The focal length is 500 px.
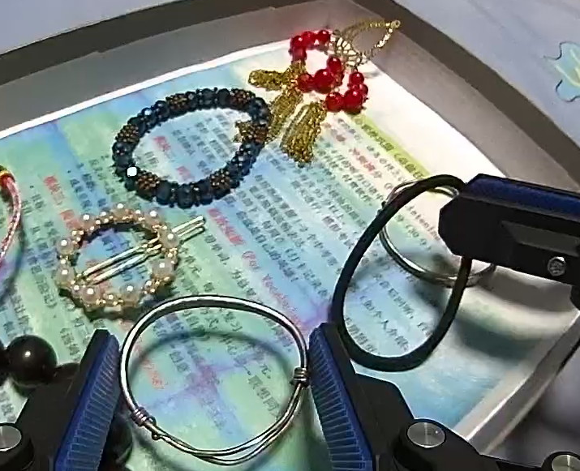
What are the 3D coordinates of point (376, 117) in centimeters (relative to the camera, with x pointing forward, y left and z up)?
(21.5, -3.9, 5.1)

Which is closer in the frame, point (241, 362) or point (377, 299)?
point (241, 362)

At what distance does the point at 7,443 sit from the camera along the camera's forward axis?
0.222 feet

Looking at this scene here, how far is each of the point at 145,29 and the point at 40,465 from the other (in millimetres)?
173

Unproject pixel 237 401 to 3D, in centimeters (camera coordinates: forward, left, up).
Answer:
(13.1, 1.4, -4.6)

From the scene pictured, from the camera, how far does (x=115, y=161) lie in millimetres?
172

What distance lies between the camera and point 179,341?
0.453 ft

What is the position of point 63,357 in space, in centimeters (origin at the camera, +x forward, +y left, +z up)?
(12.7, 6.3, -3.5)

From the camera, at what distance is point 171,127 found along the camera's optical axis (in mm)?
189

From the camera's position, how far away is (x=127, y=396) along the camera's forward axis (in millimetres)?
119

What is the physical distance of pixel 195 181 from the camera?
0.574 ft

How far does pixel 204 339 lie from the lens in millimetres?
140

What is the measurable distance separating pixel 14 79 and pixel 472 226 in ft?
0.55

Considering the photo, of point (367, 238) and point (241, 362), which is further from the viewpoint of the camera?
point (367, 238)

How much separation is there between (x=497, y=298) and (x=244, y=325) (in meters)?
0.09

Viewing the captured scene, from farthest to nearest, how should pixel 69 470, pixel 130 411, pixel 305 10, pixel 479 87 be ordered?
pixel 305 10 → pixel 479 87 → pixel 130 411 → pixel 69 470

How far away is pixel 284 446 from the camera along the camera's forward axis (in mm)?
125

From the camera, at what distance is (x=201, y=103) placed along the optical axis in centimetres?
19.7

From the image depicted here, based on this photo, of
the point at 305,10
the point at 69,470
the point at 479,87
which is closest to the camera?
the point at 69,470

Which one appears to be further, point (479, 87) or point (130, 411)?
point (479, 87)

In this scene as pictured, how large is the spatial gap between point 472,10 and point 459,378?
0.28m

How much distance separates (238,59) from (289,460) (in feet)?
0.57
